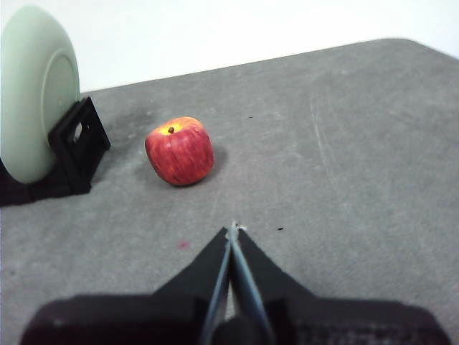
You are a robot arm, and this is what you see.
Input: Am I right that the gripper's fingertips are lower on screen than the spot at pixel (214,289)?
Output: no
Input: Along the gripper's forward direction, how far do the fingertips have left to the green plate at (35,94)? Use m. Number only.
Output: 0.214
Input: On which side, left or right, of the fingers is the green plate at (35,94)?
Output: left
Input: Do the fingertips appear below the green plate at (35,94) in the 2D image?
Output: yes
